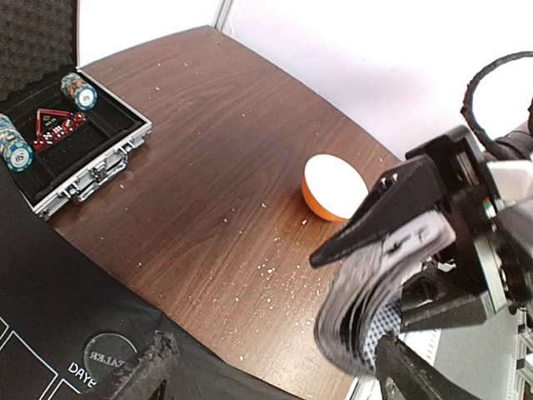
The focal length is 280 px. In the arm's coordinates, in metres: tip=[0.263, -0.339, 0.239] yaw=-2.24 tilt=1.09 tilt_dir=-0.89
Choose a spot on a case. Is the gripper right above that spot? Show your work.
Case: pixel (65, 172)
Spot straight below the gripper: (200, 367)
Offset right in the image ≈ -0.198 m
Offset up in the image ≈ 0.173 m
Image right, in the arm's axes = (cos(yaw), sin(yaw)) = (cos(-2.24), sin(-2.24)) = (-0.620, -0.784)
Image up, in the arm's axes = (-sin(yaw), cos(yaw)) = (0.784, -0.620)
Move = offset right * image right + offset up * image up = -0.198 * (-0.620, -0.784) + 0.173 * (0.784, -0.620) = (0.258, 0.048) m
New position = tip + move = (0.263, -0.339) + (0.258, 0.048) = (0.521, -0.291) m
Distance to move = sqrt(0.258^2 + 0.048^2) = 0.262 m
Lined up (within 0.02 m)? 0.262 >= 0.02, so no
